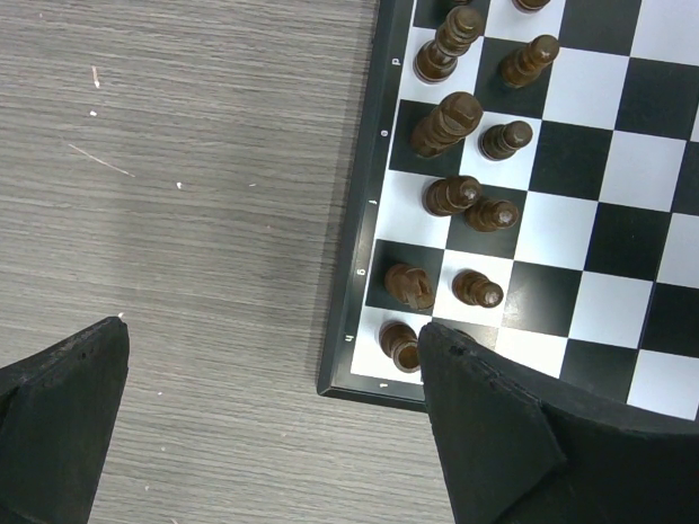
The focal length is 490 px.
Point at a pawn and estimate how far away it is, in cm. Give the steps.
Position in the image: (523, 64)
Edge pixels: (503, 79), (558, 42)
Apparent size = √((558 − 503)² + (79 − 42)²) = 66 px
Physical size ≈ 2.6 cm
Depth = focal length × physical size / apparent size = 490 × 2.6 / 66 = 19.3 cm
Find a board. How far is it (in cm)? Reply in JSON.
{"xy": [622, 264], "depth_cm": 21.8}
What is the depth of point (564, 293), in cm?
22.1
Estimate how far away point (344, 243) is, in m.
0.229
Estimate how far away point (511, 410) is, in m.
0.088
